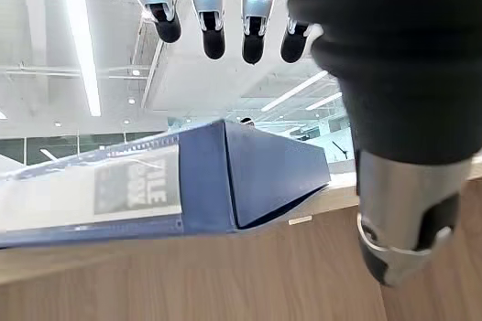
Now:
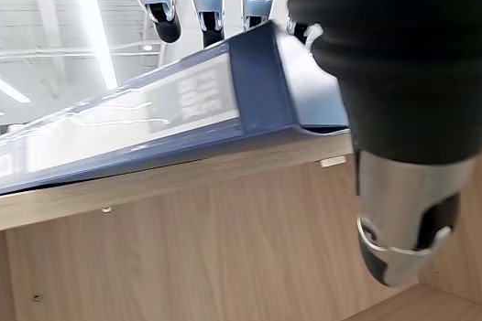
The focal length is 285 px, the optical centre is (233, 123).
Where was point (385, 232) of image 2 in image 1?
on the gripper
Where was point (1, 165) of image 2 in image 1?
out of view
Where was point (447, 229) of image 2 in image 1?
on the gripper
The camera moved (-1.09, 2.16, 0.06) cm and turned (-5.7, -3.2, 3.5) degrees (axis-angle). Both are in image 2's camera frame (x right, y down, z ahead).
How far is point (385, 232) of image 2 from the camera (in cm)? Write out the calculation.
Match in image 1: it moves with the camera, so can't triangulate
Estimated depth ≈ 7.5 cm
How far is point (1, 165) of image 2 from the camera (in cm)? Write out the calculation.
Match in image 1: out of view, so can't triangulate
Estimated depth ≈ 16.4 cm
